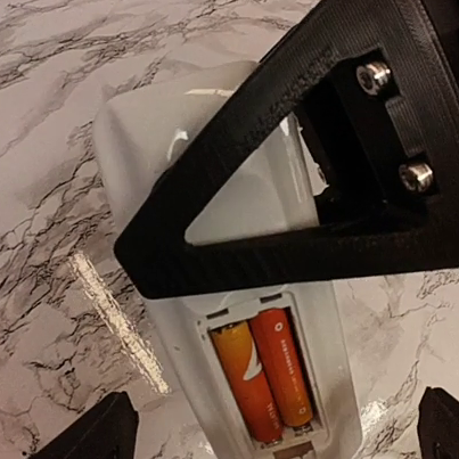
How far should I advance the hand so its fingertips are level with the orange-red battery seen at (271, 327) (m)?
0.011 metres
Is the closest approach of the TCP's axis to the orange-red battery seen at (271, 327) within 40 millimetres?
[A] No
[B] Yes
[B] Yes
